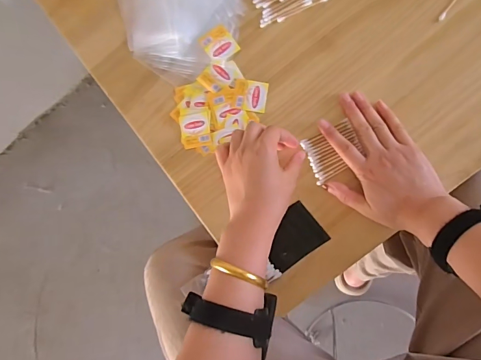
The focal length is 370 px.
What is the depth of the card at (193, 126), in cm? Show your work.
Edge pixels: (195, 110), (195, 149)
True span ≈ 5.2 cm
Apparent span = 149 - 110 = 39 px
Depth = focal length × true span / apparent span = 370 × 5.2 / 39 = 49.3 cm
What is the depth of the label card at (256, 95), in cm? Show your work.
Edge pixels: (257, 81), (253, 113)
True span ≈ 4.2 cm
Apparent span = √((257 - 253)² + (113 - 81)²) = 32 px
Depth = focal length × true span / apparent span = 370 × 4.2 / 32 = 48.6 cm
